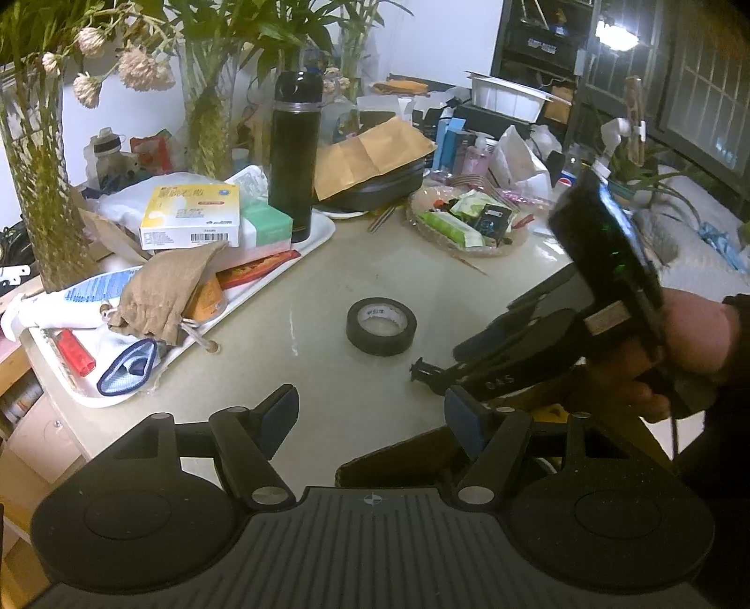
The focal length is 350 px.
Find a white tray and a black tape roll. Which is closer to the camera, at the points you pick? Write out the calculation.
White tray: pixel (82, 389), depth: about 23.2 cm
Black tape roll: pixel (384, 345), depth: about 34.3 cm
Depths: 23.2 < 34.3
Answer: white tray
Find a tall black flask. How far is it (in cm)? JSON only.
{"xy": [298, 98], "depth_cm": 36.2}
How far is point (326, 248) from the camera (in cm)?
49.6
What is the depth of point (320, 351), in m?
0.346
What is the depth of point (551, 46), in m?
0.925
